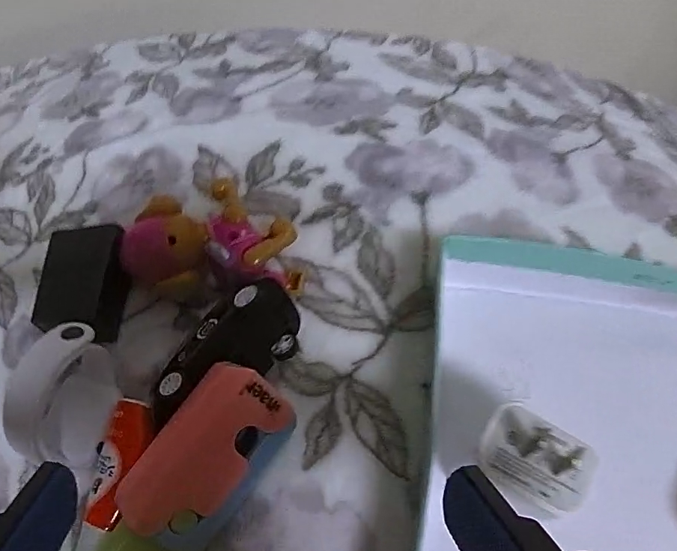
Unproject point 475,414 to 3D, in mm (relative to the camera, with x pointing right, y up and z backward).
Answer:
(58, -55, -177)

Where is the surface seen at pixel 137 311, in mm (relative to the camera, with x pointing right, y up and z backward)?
(-97, -16, -209)

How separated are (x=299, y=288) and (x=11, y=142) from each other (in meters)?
0.293

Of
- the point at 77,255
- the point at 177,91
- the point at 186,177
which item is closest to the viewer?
the point at 77,255

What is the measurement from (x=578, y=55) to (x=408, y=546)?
0.388 metres

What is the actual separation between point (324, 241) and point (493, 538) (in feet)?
0.543

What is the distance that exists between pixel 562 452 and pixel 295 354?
0.379 ft

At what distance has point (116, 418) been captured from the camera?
16.0cm

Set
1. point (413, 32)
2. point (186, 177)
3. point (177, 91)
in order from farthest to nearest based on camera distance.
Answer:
1. point (413, 32)
2. point (177, 91)
3. point (186, 177)

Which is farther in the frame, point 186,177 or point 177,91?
point 177,91

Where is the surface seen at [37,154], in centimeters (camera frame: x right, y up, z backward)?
(-22.0, 9.9, -28.6)

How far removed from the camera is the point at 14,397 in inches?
5.43

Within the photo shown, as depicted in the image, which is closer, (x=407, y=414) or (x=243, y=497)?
(x=243, y=497)

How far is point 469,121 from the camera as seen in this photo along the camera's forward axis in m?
0.279

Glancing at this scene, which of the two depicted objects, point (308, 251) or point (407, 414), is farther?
point (308, 251)

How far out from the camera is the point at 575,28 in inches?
12.29

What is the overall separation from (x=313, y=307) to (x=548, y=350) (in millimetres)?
110

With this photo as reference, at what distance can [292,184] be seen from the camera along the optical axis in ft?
0.820

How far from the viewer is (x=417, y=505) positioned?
0.159 metres

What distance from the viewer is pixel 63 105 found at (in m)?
0.321

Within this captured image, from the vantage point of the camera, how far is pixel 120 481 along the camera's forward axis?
0.470 feet

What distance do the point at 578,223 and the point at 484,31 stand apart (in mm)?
202

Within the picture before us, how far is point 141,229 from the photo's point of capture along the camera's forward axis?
0.625 feet
